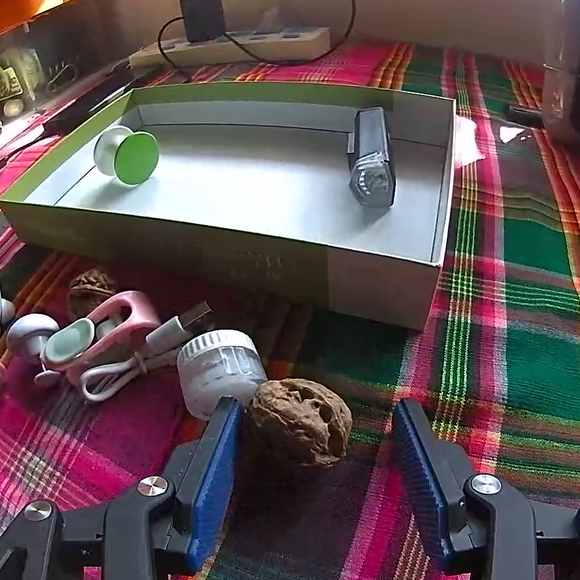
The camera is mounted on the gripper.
Query: Where along the depth axis is the white-capped jar, counting from the camera?
Result: 11.7 cm from the camera.
Query: Quick check: width of the white-capped jar?
Result: About 2.6 cm.
Query: How wide is the walnut seen at column 297, row 422 where the fingers would close on it?
Result: Something like 2.9 cm.
Query: Compare the depth of the walnut seen at column 297, row 422 and the power strip; which is closer to the camera?
Result: It looks like the walnut is nearer.
